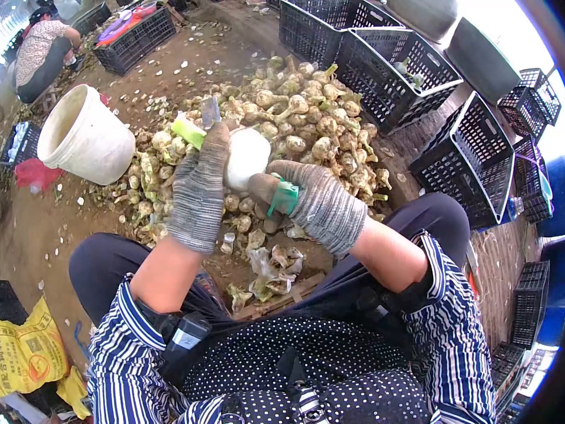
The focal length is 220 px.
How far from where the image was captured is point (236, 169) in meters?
0.209

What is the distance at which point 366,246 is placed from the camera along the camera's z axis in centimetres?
19.5

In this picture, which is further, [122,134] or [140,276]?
[122,134]

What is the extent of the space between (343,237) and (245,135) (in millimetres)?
139

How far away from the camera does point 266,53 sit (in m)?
0.792

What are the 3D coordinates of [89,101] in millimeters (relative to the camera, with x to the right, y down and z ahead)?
(-549, -331, 380)

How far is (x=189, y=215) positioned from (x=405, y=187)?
648 mm

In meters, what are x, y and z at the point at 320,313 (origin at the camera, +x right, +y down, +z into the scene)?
(0.061, 0.152, 0.298)

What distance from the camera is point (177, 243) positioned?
0.191m

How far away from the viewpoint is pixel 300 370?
8.03 inches

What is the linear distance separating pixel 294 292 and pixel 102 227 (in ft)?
2.363

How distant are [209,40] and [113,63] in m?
0.551

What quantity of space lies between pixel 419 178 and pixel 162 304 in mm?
742

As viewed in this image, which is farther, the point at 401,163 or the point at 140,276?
the point at 401,163

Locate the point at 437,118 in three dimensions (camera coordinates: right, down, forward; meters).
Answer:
(0.692, -0.398, 0.701)

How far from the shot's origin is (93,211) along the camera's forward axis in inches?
23.92

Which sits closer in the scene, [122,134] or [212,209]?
[212,209]

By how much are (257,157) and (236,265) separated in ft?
1.602

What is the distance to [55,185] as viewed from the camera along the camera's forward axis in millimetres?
610

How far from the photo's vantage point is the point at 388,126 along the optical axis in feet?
1.910

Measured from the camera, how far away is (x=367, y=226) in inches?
7.99
